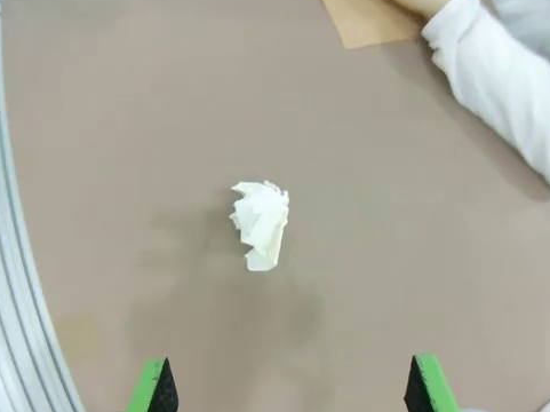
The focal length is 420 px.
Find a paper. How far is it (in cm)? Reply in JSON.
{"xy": [258, 216], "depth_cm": 32.3}
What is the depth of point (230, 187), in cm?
35.9
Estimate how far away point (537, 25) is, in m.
0.437
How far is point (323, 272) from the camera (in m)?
0.373
